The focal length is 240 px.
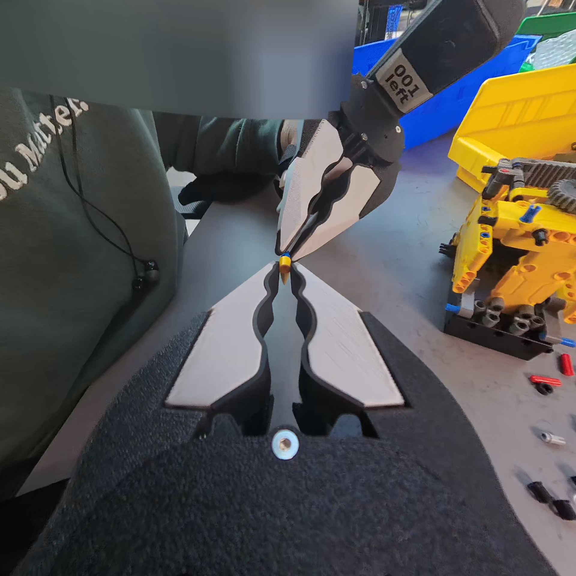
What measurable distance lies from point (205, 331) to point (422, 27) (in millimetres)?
212

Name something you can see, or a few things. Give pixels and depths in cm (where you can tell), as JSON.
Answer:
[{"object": "blue pin", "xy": [286, 254], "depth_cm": 15.8}, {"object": "yellow brick vehicle model", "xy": [514, 249]}]

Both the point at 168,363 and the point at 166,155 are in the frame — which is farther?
the point at 166,155

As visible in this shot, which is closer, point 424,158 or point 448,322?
point 448,322

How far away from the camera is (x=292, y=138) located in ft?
0.766

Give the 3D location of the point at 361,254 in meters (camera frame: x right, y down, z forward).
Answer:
(0.079, -0.036, 0.261)

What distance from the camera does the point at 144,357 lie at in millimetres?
208

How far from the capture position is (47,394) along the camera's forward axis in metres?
0.167

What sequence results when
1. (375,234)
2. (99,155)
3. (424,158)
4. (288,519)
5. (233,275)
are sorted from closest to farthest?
(288,519) → (99,155) → (233,275) → (375,234) → (424,158)

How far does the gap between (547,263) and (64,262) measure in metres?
0.306

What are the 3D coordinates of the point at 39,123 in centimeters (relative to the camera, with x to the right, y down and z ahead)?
(-15.5, -10.3, 15.1)

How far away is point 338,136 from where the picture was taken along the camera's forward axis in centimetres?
17.6

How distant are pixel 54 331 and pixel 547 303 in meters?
0.333

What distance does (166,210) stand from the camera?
24.0 centimetres

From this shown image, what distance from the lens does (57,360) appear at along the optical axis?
16.6 cm

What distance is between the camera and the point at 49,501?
5.38 inches

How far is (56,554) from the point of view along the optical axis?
0.041 meters

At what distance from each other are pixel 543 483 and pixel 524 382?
5.9 centimetres
